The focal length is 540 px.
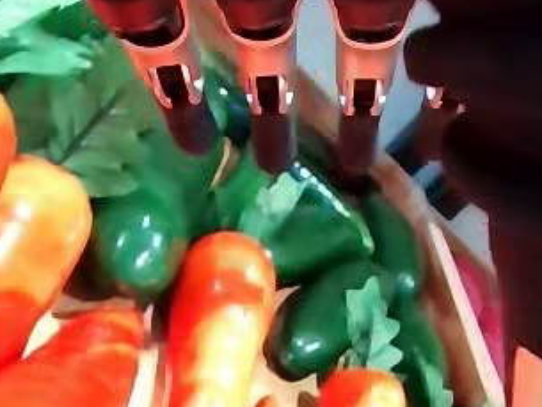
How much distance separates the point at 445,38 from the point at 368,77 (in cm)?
8.8

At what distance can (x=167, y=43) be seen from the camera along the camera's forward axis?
0.444ft

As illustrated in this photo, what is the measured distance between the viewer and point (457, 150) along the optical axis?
0.07 m

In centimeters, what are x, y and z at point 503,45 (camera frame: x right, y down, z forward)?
(2.2, -1.5, 5.3)

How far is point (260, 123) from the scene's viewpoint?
0.568 feet

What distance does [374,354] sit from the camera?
0.924ft

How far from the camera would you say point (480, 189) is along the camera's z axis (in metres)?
0.06

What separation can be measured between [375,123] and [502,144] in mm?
108

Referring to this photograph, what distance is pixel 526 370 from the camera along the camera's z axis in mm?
71

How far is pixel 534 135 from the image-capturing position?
5.5 centimetres

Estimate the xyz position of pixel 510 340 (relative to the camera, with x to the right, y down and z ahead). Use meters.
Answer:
(0.035, 0.020, 0.073)

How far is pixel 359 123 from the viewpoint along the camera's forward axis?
164mm

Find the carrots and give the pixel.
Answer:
(198, 386)
